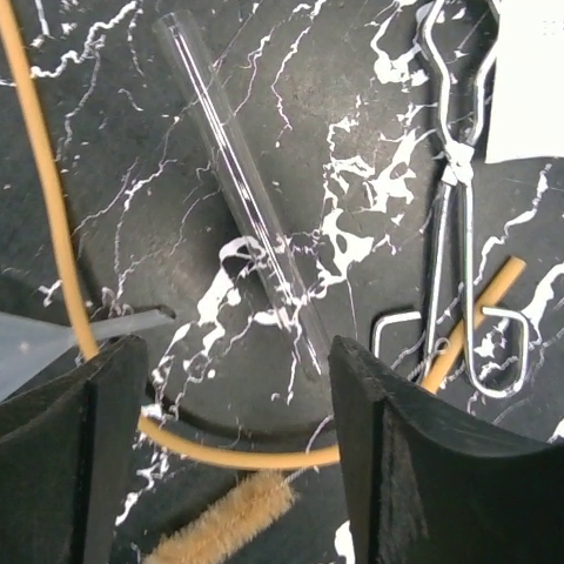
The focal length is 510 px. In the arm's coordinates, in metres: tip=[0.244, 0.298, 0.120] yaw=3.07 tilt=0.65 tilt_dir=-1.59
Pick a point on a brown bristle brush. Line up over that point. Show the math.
Brown bristle brush: at (259, 499)
Spot straight below the gripper: (252, 275)
Error right in the picture ≈ 0.002 m
Error up in the picture ≈ -0.118 m
Picture right, in the arm's axes = (cos(yaw), sin(yaw)) = (cos(3.07), sin(3.07)) = (-0.997, 0.072)
Picture up, in the arm's axes = (-sin(yaw), cos(yaw)) = (-0.072, -0.997)
Move = error right * picture right + error up * picture up = 0.002 * (-0.997, 0.072) + (-0.118) * (-0.072, -0.997) = (0.007, 0.118) m
Goal = tip + move = (0.244, 0.298) + (0.007, 0.118) = (0.251, 0.416) m
Distance to move = sqrt(0.007^2 + 0.118^2) = 0.118 m
Already lined up (within 0.02 m)? 0.118 >= 0.02, so no
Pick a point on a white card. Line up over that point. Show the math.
White card: at (556, 41)
Spot straight below the gripper: (252, 275)
Error right in the picture ≈ 0.130 m
Error up in the picture ≈ 0.104 m
Picture right, in the arm's axes = (cos(yaw), sin(yaw)) = (cos(3.07), sin(3.07)) = (-0.997, 0.072)
Picture up, in the arm's axes = (-sin(yaw), cos(yaw)) = (-0.072, -0.997)
Move = error right * picture right + error up * picture up = 0.130 * (-0.997, 0.072) + 0.104 * (-0.072, -0.997) = (-0.137, -0.094) m
Goal = tip + move = (0.244, 0.298) + (-0.137, -0.094) = (0.107, 0.204) m
Distance to move = sqrt((-0.137)^2 + (-0.094)^2) = 0.166 m
Already lined up (within 0.02 m)? 0.166 >= 0.02, so no
